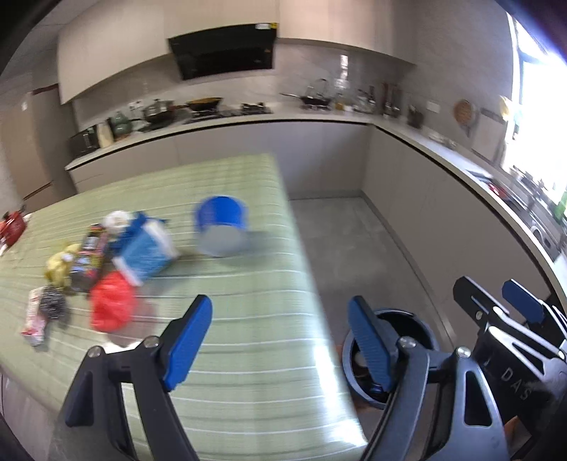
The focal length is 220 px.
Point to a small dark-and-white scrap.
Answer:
(54, 303)

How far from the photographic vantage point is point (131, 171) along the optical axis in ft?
4.87

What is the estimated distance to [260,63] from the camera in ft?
4.63

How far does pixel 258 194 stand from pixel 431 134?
1.59m

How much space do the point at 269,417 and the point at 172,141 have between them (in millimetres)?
1754

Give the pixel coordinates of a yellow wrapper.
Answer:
[60, 264]

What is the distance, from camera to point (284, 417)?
151 millimetres

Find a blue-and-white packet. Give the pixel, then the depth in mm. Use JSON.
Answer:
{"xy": [147, 253], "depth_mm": 248}

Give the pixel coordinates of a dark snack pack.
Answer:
[89,262]

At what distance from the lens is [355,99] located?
1.70m

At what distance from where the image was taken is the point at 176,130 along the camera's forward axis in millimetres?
1368

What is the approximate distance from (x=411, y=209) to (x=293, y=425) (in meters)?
1.45

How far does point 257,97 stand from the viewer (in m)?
1.70

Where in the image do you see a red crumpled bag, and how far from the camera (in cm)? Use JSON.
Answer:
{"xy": [111, 306], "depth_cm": 19.3}

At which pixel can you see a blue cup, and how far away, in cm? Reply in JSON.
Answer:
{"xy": [221, 225], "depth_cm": 26.4}

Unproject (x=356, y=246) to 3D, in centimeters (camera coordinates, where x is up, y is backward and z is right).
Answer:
(-4.0, -149.3, 57.6)

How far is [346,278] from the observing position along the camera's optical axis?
1.29 m

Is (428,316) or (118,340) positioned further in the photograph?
(428,316)

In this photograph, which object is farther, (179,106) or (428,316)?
(179,106)

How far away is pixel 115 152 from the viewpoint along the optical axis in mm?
1340

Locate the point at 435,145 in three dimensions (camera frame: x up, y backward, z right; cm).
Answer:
(63.9, -104.5, 105.4)

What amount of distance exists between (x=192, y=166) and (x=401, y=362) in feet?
2.10

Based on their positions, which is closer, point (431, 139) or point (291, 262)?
point (291, 262)
